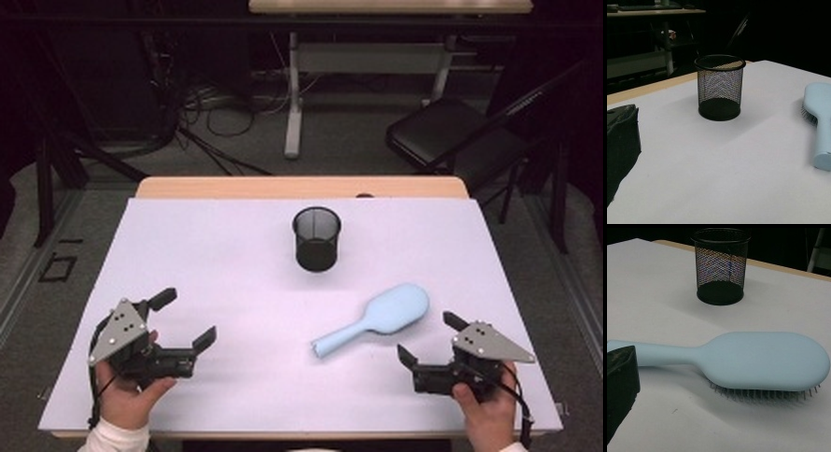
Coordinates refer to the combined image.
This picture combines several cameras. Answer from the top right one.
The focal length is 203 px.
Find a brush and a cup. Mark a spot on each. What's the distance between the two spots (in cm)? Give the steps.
Brush: at (822, 121), depth: about 32.0 cm
Cup: at (720, 87), depth: about 33.7 cm
Gap in the image plane: about 17.1 cm
Depth gap = 33.7 - 32.0 = 1.7 cm
Distance = sqrt(gap in the image plane^2 + depth gap^2) = sqrt(17.1^2 + 1.7^2) = 17.2 cm
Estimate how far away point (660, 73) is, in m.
2.295
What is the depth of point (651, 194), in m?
0.232
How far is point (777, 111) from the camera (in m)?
0.406
